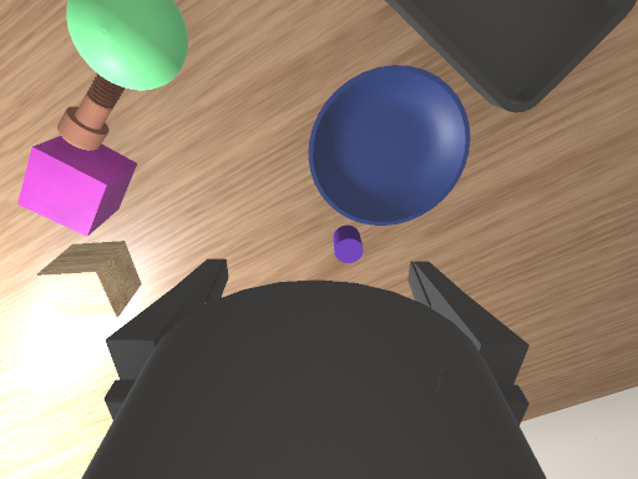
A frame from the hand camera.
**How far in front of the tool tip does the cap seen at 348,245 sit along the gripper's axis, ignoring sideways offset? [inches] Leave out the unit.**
4.4

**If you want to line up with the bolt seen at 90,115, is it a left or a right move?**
left

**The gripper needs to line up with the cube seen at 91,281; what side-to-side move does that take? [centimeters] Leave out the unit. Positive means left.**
16.2

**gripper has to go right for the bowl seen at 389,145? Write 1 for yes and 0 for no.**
1

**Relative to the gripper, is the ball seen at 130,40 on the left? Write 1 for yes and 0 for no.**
1

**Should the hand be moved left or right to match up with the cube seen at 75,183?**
left

